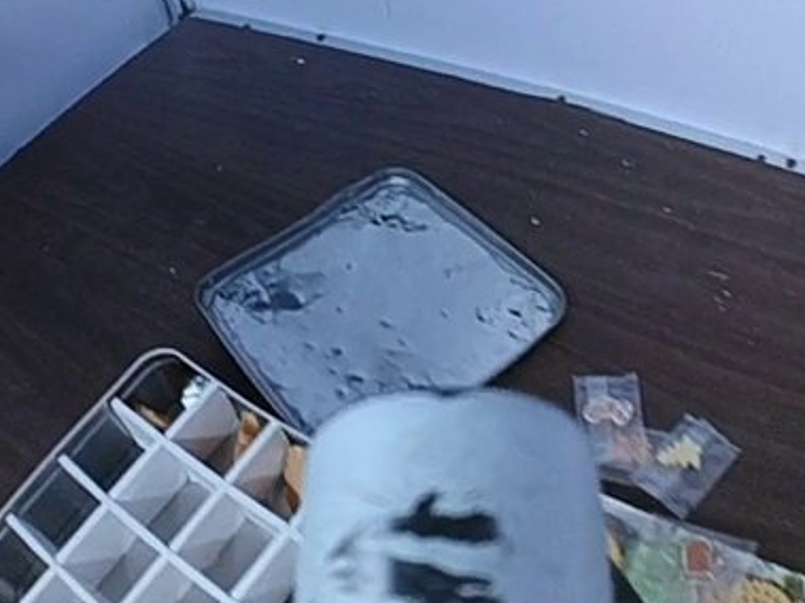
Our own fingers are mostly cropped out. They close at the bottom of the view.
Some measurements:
To center the white divided tin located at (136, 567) on the gripper's axis, what sideways and vertical motion is required? Give it in inches.
Answer:
Left by 6.5 inches, down by 8.4 inches
Let me know the depth of the white divided tin. Give it in inches.
Answer:
12.4 inches
